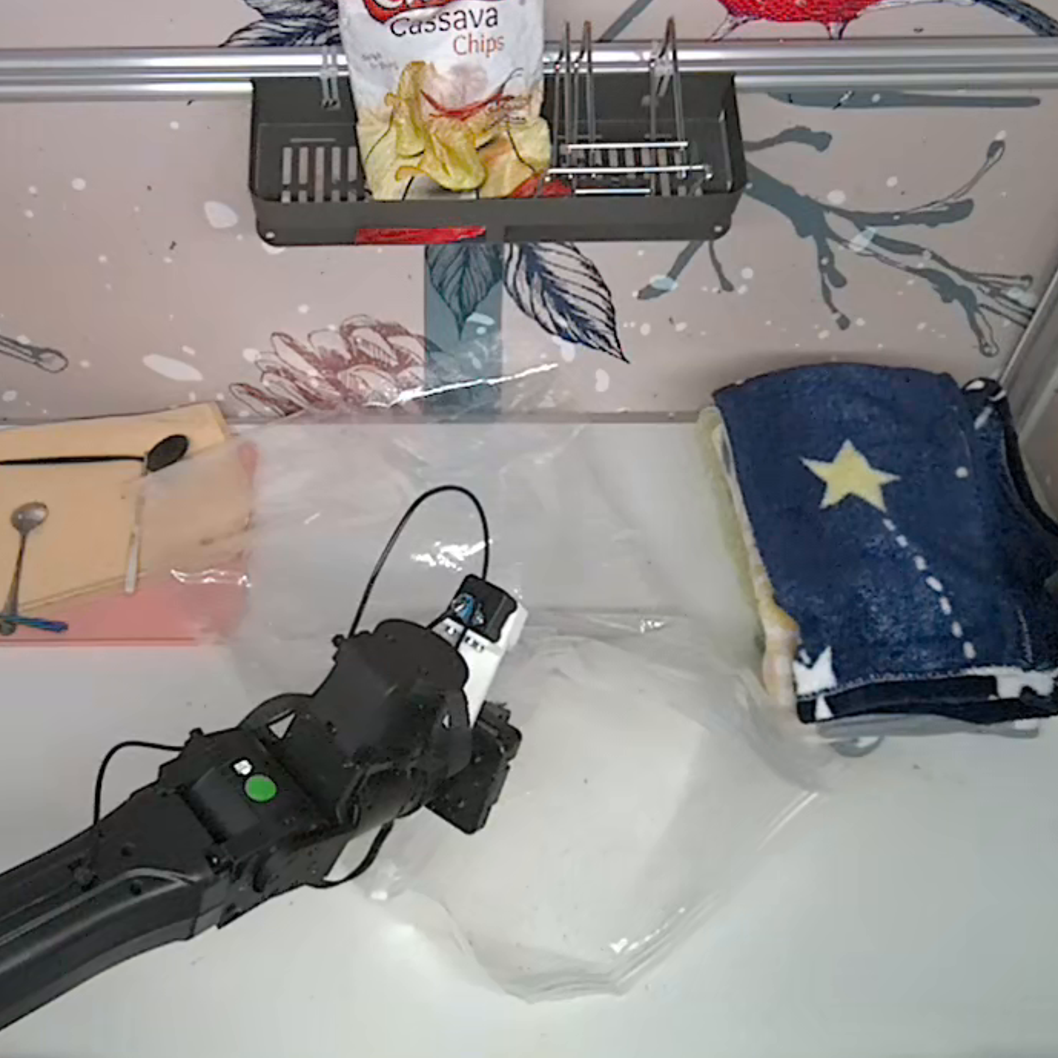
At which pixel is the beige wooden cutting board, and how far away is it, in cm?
(128, 496), 116.7 cm
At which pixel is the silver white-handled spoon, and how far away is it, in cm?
(143, 478), 116.6 cm
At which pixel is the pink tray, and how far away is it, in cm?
(122, 524), 114.6 cm
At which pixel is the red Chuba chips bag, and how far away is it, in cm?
(441, 13), 83.1 cm
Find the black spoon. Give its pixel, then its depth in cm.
(165, 452), 120.3 cm
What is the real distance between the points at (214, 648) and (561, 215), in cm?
48.9
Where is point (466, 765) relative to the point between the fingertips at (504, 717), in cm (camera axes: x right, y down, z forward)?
-3.1, 1.2, -9.6
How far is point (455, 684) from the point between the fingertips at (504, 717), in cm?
20.5
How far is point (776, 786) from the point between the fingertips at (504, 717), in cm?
21.1
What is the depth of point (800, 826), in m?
0.83
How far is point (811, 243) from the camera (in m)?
1.15
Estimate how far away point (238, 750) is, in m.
0.58
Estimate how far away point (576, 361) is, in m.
1.24
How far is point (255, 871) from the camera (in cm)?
53.6
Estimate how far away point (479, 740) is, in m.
0.68
